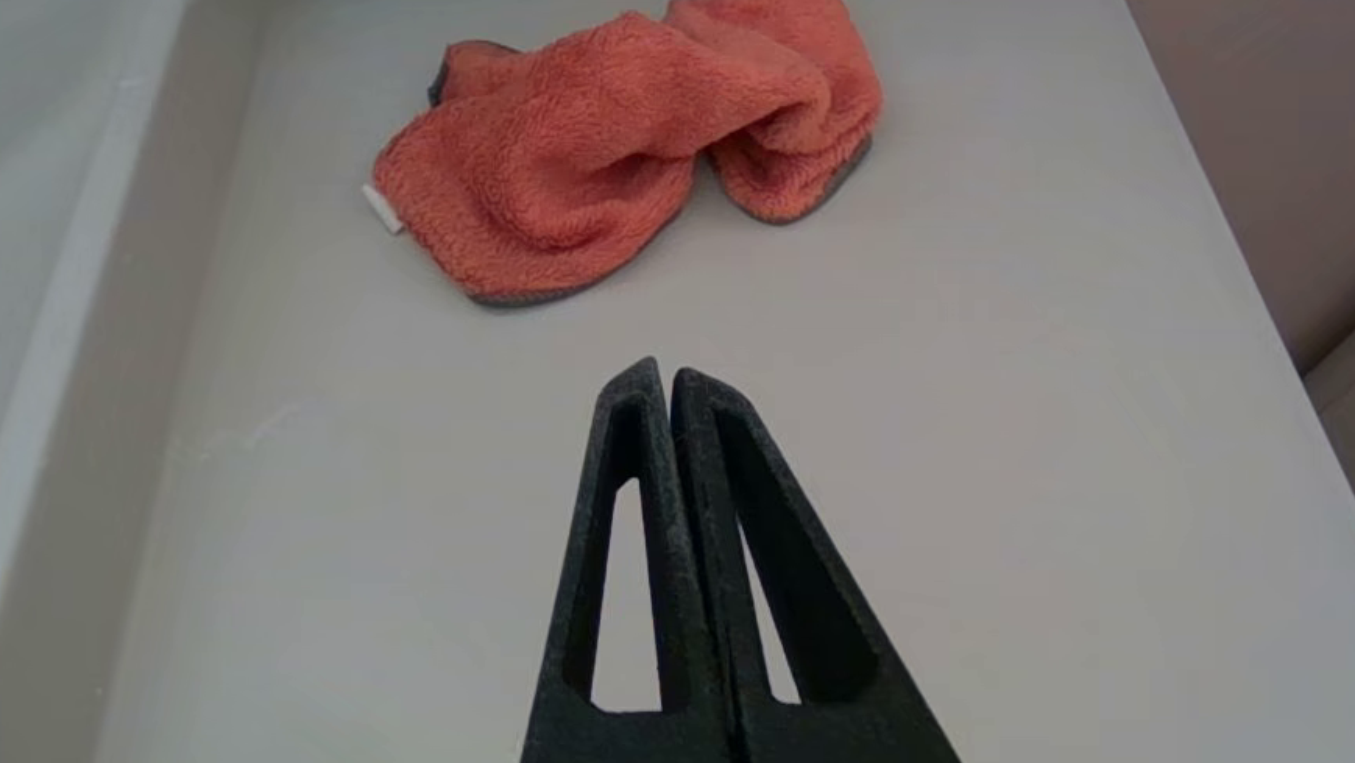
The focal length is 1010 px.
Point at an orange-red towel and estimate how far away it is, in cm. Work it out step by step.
Position in the image: (534, 177)
Edge pixels: (431, 257), (688, 35)
Apparent span = √((688 - 431)² + (257 - 35)²) = 340 px
Actual span ≈ 11.2 cm
Distance from the camera = focal length · actual span / apparent span = 1010 · 11.2 / 340 = 33.3 cm
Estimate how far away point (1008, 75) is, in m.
0.403
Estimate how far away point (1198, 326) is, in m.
0.349
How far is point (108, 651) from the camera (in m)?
0.286
